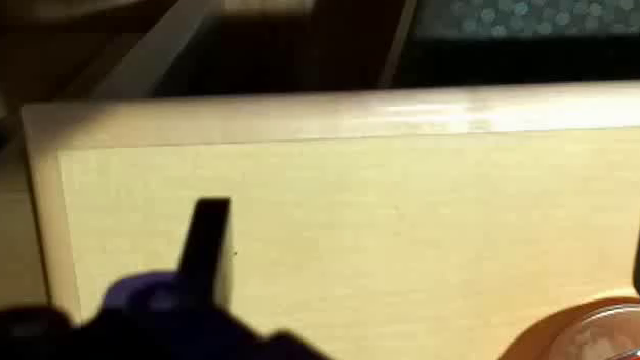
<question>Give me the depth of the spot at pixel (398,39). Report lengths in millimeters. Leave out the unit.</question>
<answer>856</answer>
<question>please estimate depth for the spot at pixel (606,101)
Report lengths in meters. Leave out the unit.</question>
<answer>0.507</answer>
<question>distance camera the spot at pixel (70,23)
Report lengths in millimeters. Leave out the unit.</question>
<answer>1232</answer>
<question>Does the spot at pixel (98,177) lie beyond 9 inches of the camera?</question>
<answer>yes</answer>
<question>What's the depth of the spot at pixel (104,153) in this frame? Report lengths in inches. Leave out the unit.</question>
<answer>19.7</answer>
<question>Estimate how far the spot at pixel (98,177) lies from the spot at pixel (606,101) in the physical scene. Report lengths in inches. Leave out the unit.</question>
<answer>13.6</answer>
